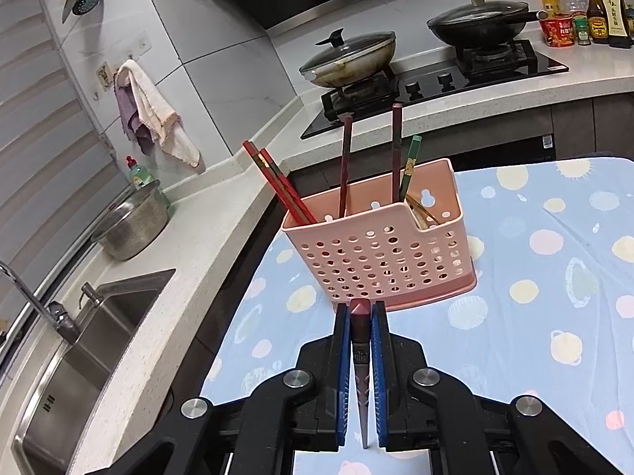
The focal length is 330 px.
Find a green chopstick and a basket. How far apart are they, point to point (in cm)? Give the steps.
Green chopstick: pixel (408, 171), depth ≈ 27.6 cm
Basket: pixel (373, 253), depth ≈ 34.1 cm
Difference in the image plane ≈ 7.8 cm
Depth difference = 34.1 - 27.6 = 6.5 cm
Total distance = √(difference in the image plane² + depth difference²) = √(7.8² + 6.5²) = 10.2 cm
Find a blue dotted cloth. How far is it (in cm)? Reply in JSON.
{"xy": [598, 308], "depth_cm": 27.6}
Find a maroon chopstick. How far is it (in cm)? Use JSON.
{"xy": [346, 121], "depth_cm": 33.4}
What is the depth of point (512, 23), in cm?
68.3
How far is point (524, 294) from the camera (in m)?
0.334
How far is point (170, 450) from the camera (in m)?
0.048
